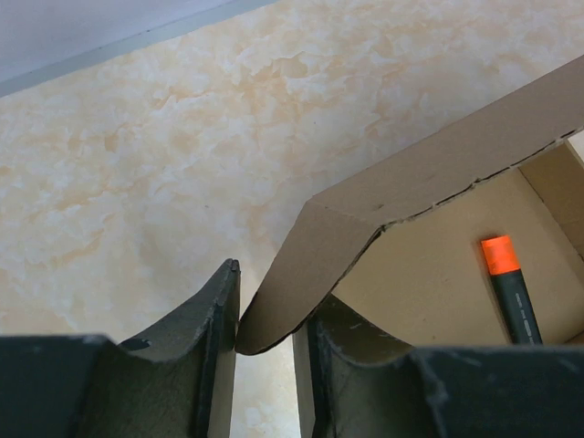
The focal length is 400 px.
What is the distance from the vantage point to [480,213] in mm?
396

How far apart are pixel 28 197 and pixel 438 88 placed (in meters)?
0.43

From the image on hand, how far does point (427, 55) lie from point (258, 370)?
36.2cm

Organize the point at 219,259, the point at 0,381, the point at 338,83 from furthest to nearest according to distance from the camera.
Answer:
the point at 338,83 → the point at 219,259 → the point at 0,381

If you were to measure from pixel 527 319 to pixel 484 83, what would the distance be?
239mm

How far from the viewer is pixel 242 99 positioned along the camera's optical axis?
402mm

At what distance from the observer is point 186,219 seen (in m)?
0.38

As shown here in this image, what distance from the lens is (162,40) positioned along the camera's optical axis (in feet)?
1.34

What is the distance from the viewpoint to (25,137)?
0.38 metres

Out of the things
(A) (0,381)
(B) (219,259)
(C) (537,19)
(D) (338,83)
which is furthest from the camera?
(C) (537,19)

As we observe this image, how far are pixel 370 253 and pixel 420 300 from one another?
63 millimetres

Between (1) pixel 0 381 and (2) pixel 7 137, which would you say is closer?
(1) pixel 0 381

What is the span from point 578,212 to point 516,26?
213 millimetres

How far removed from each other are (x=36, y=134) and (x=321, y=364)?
423 millimetres

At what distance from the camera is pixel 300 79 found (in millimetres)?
411

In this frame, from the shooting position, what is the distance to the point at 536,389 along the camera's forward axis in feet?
0.11

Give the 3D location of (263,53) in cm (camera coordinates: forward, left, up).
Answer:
(41.4, 3.1, 17.5)

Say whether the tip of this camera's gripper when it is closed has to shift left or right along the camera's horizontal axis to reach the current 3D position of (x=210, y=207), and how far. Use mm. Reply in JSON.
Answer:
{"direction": "left", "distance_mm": 69}

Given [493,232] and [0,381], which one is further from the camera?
[493,232]

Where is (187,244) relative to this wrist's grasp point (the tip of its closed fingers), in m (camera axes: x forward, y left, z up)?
(0.222, 0.090, -0.005)

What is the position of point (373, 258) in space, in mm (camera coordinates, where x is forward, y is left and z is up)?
(381, -77, -38)

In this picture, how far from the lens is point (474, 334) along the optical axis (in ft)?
1.23

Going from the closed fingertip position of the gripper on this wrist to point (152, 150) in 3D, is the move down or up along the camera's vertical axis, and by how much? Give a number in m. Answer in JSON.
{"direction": "up", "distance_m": 0.088}

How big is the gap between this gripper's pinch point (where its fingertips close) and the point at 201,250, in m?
0.23

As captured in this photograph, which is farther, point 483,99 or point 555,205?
point 483,99

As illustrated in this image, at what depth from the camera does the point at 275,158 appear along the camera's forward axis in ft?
1.29

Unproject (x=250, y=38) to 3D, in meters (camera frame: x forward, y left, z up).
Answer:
(0.416, 0.045, 0.192)
